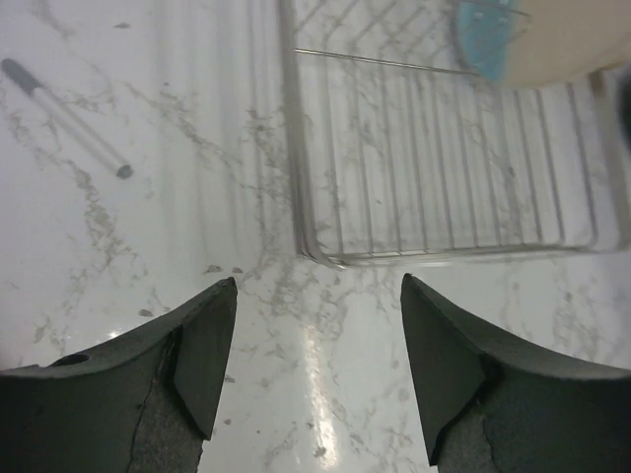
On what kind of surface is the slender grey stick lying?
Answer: The slender grey stick is lying on a white, marble-patterned surface.
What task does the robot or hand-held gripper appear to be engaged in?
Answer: Possibly loading or unloading a rack
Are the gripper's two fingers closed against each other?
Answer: No, there is an open gap between the two fingers.
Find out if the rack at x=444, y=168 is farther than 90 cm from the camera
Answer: No
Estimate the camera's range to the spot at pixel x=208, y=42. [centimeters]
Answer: 36 cm
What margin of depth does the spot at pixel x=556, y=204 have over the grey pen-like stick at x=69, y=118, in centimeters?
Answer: 16 cm
